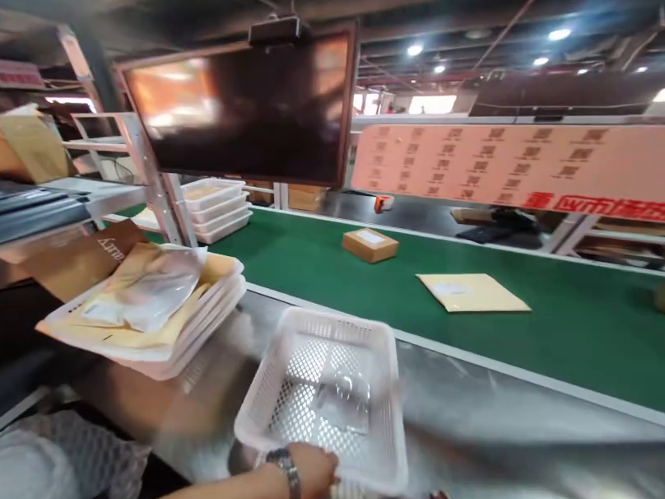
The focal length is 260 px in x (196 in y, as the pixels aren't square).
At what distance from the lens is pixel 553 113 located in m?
1.157

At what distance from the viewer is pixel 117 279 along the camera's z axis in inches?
24.95

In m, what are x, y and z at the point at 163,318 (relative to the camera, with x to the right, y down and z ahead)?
(-0.393, 0.214, 0.556)

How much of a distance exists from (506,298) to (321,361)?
2.468 feet

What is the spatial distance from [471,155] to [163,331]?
2.385 feet

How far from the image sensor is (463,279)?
3.890 feet

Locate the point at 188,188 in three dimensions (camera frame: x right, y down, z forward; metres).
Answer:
(-0.863, -0.484, 1.386)

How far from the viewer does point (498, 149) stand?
43.9 cm

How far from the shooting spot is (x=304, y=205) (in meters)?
1.790

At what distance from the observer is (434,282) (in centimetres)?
119.3

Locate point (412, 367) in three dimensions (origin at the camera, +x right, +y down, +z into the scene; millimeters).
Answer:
(214, 445, 876)

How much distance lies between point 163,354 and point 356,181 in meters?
0.592

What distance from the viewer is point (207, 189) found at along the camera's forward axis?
4.820 feet

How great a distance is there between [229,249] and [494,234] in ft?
5.017

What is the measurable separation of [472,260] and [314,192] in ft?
3.369

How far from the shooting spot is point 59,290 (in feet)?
1.857

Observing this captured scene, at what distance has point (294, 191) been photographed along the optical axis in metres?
1.807
